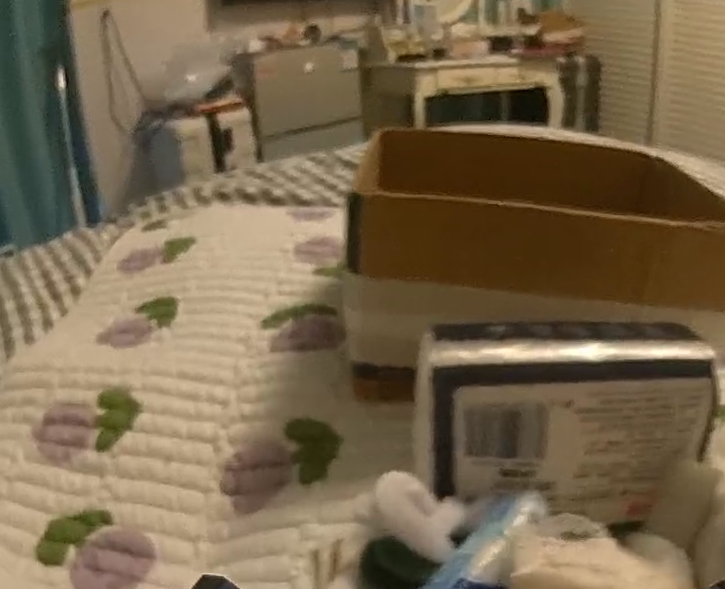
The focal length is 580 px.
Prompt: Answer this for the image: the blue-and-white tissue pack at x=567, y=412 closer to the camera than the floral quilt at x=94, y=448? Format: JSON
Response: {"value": true}

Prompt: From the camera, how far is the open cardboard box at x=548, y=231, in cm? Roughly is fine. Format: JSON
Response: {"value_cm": 26}

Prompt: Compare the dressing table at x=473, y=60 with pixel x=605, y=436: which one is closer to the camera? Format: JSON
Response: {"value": "pixel x=605, y=436"}

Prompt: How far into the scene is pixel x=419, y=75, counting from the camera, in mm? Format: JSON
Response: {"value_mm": 2091}

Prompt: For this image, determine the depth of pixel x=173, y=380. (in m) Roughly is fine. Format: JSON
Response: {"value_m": 0.35}

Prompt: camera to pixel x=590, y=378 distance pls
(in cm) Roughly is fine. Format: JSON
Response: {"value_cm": 19}

